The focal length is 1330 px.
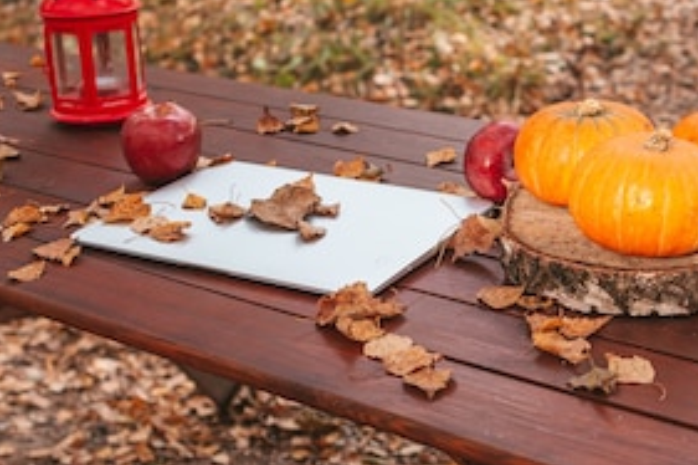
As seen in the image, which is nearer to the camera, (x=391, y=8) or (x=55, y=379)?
(x=55, y=379)

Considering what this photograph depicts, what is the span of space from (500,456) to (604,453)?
0.44 ft

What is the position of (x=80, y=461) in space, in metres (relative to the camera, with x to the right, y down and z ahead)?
(-0.77, 0.66, 3.97)

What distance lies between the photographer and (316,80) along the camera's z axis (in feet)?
22.5

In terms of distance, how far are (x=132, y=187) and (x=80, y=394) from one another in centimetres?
179

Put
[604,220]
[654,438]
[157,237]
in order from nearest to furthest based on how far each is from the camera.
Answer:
[654,438]
[604,220]
[157,237]

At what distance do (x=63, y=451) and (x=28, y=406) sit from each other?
0.35 m

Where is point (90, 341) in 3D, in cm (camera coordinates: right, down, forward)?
(-88, 38, 473)

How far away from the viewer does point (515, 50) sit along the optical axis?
6.81 m

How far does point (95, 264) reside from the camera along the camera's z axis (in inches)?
93.1

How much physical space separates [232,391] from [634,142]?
2334mm

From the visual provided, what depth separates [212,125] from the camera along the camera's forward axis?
3.22 m

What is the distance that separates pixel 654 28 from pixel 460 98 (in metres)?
1.26

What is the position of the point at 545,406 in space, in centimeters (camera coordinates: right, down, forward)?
(27, 24, 178)

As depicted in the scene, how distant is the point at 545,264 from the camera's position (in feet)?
6.69

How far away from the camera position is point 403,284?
87.0 inches

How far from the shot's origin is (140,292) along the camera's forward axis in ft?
7.32

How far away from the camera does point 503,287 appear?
84.5 inches

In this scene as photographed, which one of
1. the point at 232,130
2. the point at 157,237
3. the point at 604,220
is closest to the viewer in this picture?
the point at 604,220

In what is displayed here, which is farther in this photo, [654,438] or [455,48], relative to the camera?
[455,48]

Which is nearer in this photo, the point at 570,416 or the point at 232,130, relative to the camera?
the point at 570,416

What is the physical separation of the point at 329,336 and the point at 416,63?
16.1 ft

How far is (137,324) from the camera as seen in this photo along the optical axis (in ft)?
6.89
